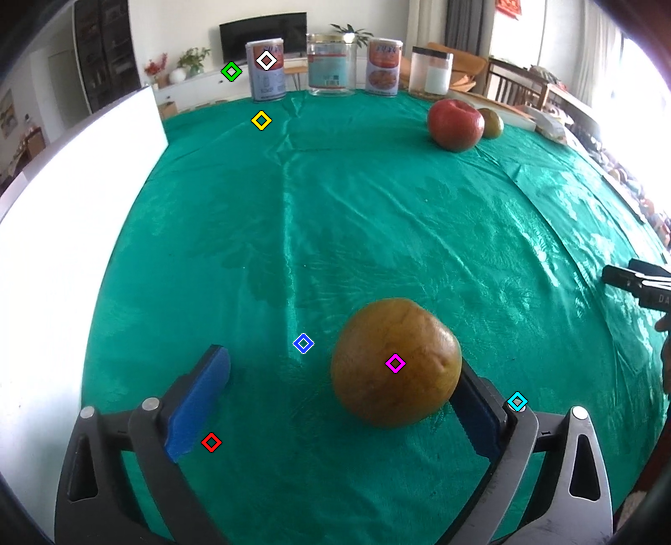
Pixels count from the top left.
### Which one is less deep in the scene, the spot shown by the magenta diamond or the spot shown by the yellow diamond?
The spot shown by the magenta diamond

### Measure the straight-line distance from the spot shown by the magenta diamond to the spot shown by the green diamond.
282.7 cm

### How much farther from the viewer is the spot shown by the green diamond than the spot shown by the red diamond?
168.7 cm

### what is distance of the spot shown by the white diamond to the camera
30.5 cm

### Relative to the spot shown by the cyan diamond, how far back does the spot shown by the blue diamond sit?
5.4 cm

